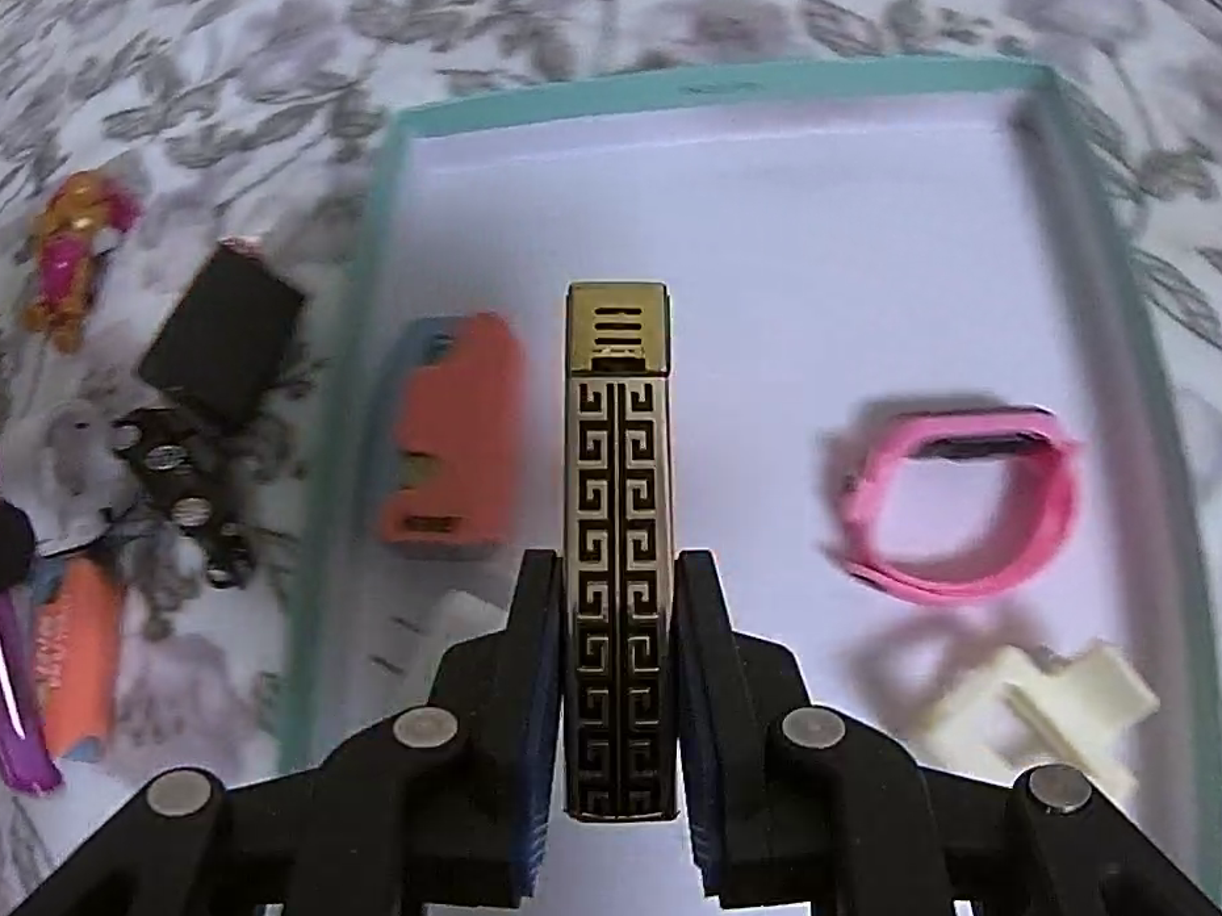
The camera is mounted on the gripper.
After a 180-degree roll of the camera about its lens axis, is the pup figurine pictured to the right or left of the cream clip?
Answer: right
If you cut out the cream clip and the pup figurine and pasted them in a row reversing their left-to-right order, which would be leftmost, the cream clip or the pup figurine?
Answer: the cream clip
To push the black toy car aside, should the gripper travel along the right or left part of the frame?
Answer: left
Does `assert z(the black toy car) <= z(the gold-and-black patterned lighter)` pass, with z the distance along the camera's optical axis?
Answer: no
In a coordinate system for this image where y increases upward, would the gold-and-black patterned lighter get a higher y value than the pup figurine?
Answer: no
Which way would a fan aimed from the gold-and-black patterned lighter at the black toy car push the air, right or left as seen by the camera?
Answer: left
